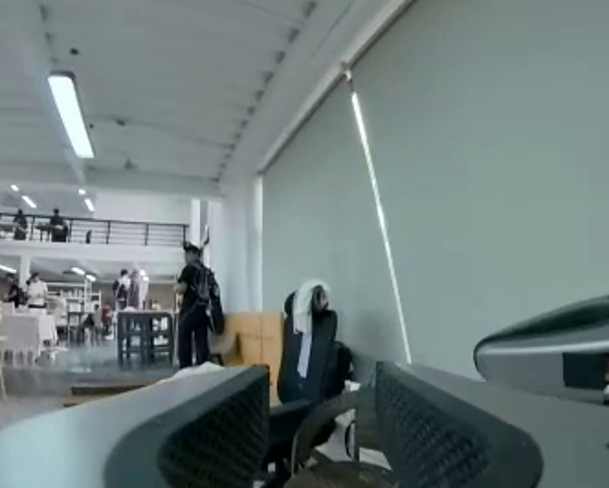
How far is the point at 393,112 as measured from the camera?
1.626 meters

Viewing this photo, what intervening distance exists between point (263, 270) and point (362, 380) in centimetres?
183.6

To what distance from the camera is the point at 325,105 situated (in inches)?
91.88

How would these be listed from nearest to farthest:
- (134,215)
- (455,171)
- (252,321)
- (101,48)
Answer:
(455,171)
(101,48)
(252,321)
(134,215)

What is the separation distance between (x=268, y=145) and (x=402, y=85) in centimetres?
204.9

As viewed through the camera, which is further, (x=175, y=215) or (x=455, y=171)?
(x=175, y=215)

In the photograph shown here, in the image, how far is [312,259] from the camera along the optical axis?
2.453 metres

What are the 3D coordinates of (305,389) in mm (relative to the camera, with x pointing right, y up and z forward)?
(-3, -880, 1568)

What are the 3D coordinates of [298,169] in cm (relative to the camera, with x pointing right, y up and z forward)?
(-7.0, 75.4, 274.5)

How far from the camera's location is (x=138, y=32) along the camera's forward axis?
1819 mm

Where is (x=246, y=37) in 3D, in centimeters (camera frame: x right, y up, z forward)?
(-54.1, 182.7, 209.3)

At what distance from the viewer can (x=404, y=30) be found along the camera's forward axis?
59.28 inches

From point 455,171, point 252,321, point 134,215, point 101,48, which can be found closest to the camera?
point 455,171

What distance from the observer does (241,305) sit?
350.7 centimetres

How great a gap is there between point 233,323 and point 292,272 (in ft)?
4.730

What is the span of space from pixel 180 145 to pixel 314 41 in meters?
2.413

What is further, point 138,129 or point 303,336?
point 138,129

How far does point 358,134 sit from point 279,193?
4.450 feet

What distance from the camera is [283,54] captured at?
2312 mm

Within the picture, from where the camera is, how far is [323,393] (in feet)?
4.779

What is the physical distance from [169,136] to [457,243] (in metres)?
3.587

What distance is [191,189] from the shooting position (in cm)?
437.2
